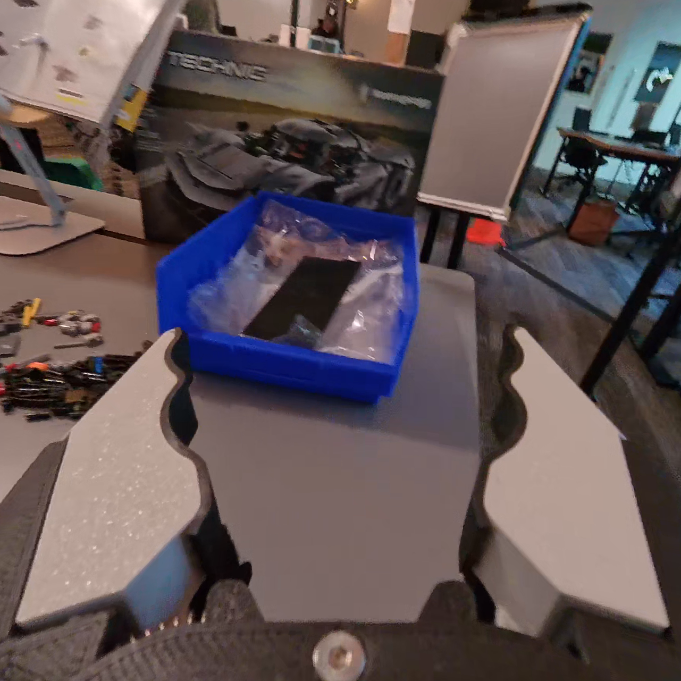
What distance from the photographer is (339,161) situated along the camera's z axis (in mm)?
552

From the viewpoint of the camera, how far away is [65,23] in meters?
0.508

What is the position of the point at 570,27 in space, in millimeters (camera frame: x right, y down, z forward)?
(344, -465, 664)

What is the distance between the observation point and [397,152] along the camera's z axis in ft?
1.766

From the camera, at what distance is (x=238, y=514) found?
0.914 ft

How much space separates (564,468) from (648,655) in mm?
31

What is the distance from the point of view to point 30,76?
494 millimetres

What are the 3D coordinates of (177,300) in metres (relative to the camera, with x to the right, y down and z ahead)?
(-0.143, -0.033, 0.378)

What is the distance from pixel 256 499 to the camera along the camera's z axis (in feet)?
0.952

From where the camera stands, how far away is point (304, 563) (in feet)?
0.838

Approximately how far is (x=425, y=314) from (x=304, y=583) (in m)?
0.391

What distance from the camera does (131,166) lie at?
2212 millimetres

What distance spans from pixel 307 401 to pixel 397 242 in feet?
0.853

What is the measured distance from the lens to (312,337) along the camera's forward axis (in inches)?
14.36

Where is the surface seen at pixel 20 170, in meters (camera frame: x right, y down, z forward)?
(-1.808, -0.948, 2.495)

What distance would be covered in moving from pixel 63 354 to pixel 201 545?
0.404 m
